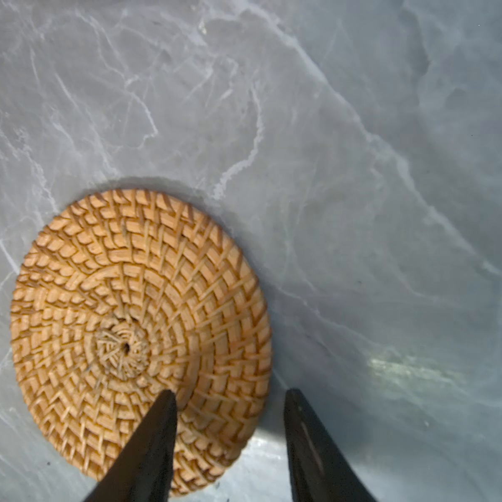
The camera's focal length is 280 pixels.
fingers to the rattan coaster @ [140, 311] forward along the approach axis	1.9 centimeters
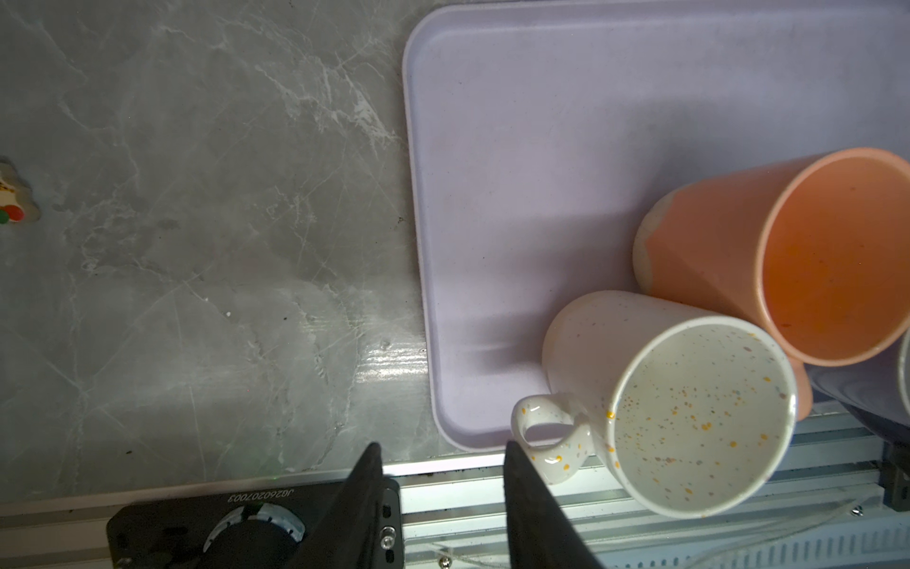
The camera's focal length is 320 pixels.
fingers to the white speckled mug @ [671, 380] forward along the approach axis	9.5 centimeters
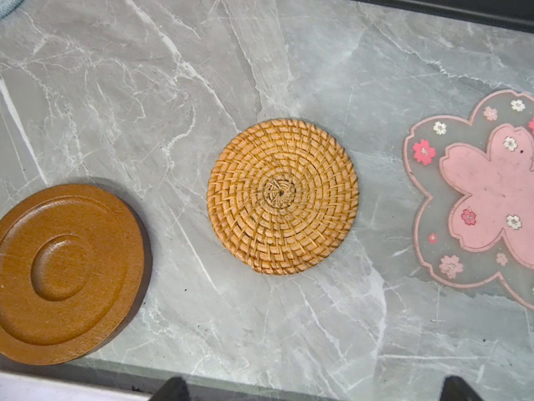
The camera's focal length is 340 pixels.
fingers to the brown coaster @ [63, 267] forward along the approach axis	12.3 centimeters
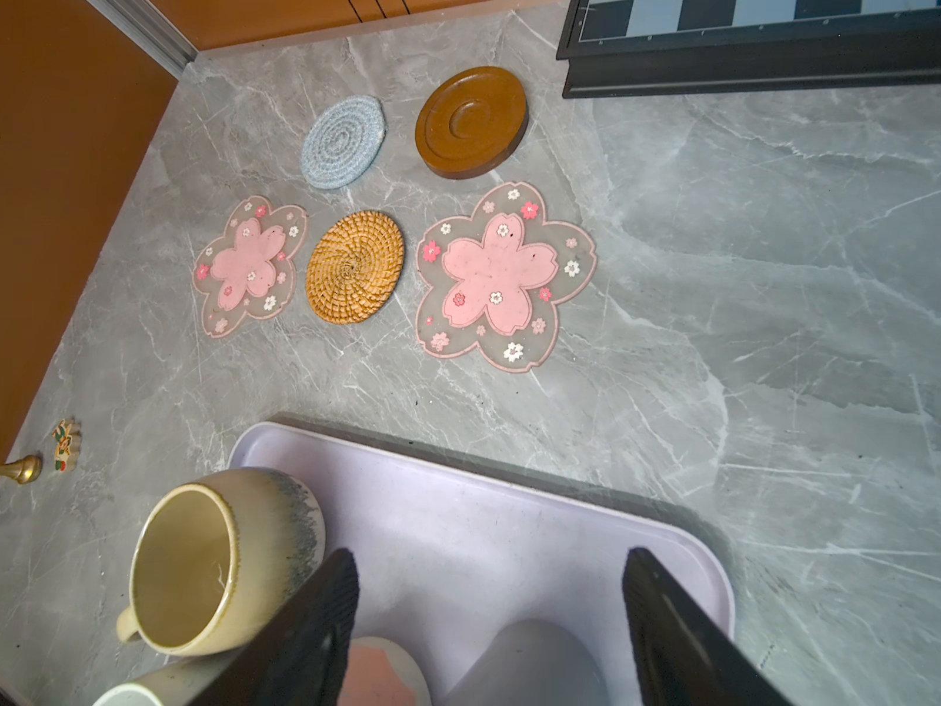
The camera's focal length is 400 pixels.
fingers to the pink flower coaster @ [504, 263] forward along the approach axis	25.5 centimeters
